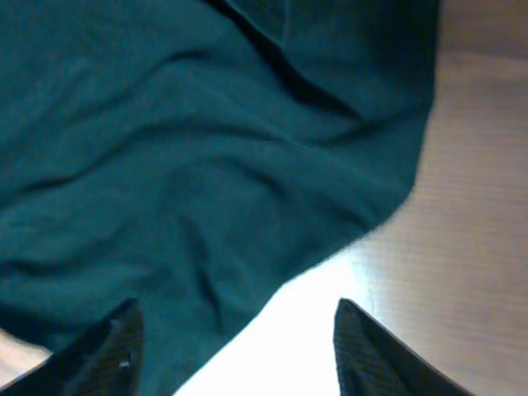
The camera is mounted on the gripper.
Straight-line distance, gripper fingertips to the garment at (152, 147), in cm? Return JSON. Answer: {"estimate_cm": 15.5}
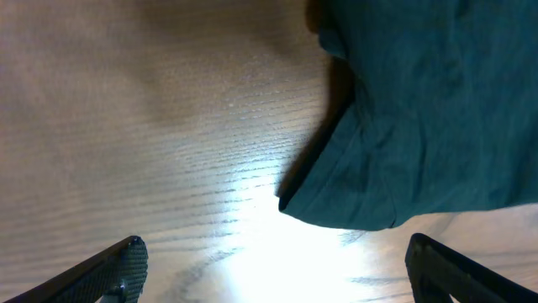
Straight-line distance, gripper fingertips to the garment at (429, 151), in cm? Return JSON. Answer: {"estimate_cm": 14.0}
